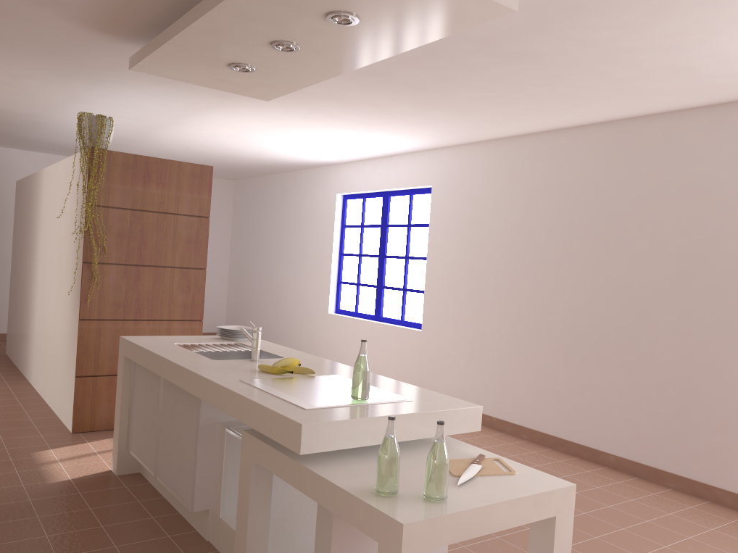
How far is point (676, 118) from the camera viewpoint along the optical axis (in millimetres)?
4314

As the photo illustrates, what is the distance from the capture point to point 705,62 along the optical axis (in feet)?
11.0

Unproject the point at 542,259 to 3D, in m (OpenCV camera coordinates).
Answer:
(1.39, -0.14, 5.17)

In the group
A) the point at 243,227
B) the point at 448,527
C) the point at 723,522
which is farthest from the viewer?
the point at 243,227

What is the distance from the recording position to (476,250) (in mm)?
5763

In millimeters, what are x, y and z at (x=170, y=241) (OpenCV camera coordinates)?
(-1486, -261, 4816)

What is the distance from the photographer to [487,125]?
5.11 metres

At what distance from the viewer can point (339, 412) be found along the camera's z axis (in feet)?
7.38

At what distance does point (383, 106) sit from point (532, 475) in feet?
10.6

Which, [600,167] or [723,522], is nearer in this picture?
[723,522]

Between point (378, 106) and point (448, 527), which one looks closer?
point (448, 527)

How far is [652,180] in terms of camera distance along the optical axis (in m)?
4.43

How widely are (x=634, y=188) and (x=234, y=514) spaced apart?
136 inches

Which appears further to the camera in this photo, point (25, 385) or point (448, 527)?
point (25, 385)

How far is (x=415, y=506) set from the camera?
1.83 metres

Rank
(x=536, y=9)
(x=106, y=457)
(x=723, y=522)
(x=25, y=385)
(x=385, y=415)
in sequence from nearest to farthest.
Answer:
1. (x=385, y=415)
2. (x=536, y=9)
3. (x=723, y=522)
4. (x=106, y=457)
5. (x=25, y=385)

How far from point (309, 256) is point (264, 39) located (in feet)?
16.9

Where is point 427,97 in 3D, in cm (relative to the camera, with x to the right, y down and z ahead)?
(40, -123, 442)

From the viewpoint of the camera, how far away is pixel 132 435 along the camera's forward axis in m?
3.66

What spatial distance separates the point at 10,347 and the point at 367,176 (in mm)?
4419

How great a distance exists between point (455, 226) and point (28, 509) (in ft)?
13.4

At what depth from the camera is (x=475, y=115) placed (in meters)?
4.83

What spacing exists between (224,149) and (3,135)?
2518 millimetres
